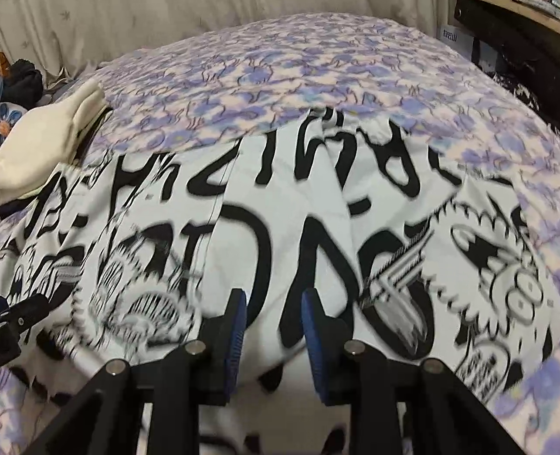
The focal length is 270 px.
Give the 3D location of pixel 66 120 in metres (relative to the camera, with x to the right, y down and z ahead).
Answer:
(-0.402, -0.203, 0.353)

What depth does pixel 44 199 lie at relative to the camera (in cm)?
27.0

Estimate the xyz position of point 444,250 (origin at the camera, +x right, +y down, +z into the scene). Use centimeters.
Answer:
(13.0, 1.8, 18.2)

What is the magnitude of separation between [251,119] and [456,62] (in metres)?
0.560

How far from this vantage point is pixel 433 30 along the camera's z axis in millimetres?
804

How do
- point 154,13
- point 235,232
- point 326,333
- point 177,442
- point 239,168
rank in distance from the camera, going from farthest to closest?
1. point 154,13
2. point 239,168
3. point 235,232
4. point 326,333
5. point 177,442

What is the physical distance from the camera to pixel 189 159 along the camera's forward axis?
0.255m

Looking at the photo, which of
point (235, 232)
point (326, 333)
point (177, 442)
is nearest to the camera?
point (177, 442)

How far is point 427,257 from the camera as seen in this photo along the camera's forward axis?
0.606 ft

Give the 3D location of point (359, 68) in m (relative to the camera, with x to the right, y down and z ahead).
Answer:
(0.162, -0.317, 0.450)

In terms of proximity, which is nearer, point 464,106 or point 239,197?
point 239,197

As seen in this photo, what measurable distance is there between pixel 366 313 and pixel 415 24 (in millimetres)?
1242

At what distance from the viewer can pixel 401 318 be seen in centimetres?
15.4

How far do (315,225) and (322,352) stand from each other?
11.9 cm

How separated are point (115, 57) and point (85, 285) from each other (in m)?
1.424

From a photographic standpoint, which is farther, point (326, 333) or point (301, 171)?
point (301, 171)

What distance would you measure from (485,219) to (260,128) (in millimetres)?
291

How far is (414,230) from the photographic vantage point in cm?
20.0

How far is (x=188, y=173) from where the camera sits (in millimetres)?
232

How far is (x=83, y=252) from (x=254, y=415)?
0.229 metres

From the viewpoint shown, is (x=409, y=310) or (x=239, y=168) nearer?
(x=409, y=310)

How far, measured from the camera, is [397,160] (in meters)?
0.236

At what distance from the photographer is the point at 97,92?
0.444 meters
